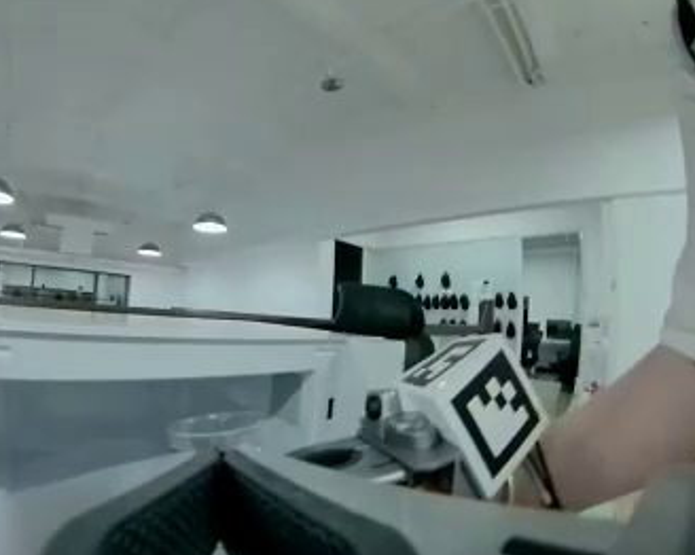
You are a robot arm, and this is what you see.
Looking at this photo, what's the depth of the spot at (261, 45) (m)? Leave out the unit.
2.74
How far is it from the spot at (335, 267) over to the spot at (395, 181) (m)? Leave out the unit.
1.82
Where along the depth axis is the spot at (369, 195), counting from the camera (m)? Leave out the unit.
4.24
